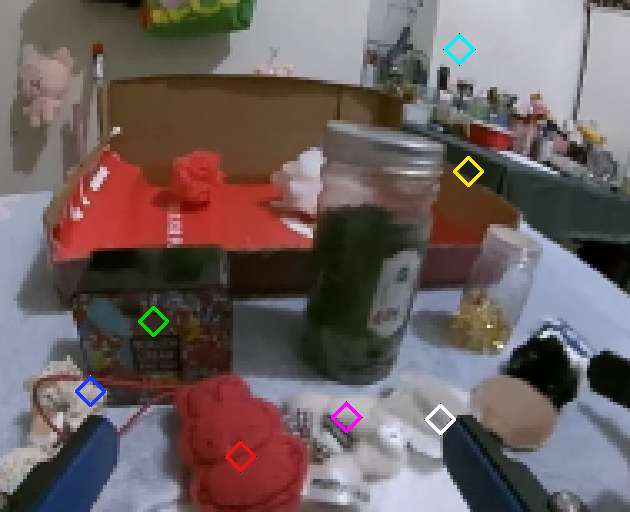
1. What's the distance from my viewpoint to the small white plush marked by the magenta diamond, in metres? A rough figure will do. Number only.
0.17
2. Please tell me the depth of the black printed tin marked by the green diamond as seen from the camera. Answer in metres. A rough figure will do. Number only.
0.15
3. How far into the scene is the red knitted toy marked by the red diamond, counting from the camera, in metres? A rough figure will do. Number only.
0.12
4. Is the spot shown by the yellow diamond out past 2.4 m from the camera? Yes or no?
No.
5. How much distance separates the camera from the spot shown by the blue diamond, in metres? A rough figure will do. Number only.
0.14
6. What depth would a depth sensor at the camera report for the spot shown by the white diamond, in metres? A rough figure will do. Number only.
0.17
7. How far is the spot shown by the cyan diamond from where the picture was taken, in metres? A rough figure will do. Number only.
1.40
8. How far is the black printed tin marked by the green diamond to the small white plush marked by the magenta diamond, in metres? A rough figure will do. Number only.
0.09
